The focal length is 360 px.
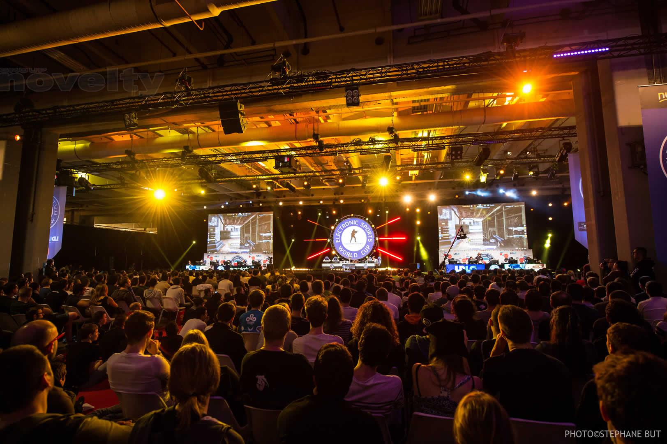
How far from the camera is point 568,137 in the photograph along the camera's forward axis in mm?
13289

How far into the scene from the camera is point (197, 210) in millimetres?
23766

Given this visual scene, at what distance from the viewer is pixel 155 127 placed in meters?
9.90

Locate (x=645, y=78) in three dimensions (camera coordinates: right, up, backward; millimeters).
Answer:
(6313, 2903, -7238)

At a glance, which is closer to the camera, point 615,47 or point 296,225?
point 615,47

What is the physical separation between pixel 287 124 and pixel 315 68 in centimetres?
302

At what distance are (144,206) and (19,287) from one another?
15.6 meters

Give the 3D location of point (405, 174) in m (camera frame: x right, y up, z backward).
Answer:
(3.34, 2.23, -16.67)

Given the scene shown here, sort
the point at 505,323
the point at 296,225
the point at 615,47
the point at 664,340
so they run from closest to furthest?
the point at 505,323, the point at 664,340, the point at 615,47, the point at 296,225

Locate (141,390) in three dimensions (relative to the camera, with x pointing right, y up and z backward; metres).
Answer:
(-1.30, -1.14, -2.42)

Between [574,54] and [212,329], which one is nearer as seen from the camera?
[212,329]

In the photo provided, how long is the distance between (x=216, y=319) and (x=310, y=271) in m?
13.6

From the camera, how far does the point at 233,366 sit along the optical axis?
323cm

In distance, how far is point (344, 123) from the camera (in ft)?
33.9

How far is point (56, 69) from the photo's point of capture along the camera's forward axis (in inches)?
341

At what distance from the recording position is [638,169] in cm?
688

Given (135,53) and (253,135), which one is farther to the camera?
(253,135)

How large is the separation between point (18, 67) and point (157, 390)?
973cm

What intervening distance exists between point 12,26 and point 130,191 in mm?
13576

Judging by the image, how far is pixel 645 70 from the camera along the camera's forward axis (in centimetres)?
724

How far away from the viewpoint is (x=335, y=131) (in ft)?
34.3

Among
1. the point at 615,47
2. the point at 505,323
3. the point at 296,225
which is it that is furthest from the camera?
the point at 296,225

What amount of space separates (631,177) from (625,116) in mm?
1266
